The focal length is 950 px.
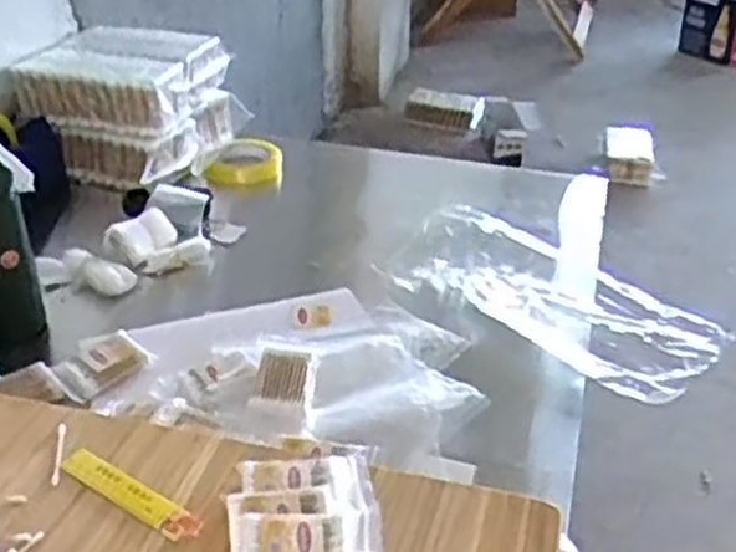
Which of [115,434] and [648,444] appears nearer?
[115,434]

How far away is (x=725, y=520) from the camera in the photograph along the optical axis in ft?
5.144

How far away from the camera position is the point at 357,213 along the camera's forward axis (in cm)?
146.0

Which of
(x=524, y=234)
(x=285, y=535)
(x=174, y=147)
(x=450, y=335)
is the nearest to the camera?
(x=285, y=535)

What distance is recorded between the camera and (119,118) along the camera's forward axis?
4.343ft

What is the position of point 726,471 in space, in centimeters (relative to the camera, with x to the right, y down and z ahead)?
(62.4, 34.0, 165.1)

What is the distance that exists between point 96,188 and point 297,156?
0.303 meters

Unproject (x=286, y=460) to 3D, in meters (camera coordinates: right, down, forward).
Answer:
(-0.069, 0.157, 0.811)

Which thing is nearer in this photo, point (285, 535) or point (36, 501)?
point (285, 535)

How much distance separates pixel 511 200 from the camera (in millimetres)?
1441

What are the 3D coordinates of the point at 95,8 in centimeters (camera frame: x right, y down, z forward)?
(-45.5, -44.7, 159.2)

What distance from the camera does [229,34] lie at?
90.56 inches

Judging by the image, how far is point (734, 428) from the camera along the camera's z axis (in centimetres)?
174.2

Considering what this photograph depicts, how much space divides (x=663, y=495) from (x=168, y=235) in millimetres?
951

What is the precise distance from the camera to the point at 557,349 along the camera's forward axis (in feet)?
3.476

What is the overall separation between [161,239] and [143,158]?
0.206 m

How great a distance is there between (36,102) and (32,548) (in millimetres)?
799

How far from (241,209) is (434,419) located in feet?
1.966

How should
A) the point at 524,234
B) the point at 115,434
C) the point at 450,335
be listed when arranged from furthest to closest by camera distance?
the point at 524,234 → the point at 450,335 → the point at 115,434

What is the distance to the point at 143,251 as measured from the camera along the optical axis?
1192mm

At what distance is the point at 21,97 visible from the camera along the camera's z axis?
1.344 metres

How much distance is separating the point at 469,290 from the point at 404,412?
0.833 ft
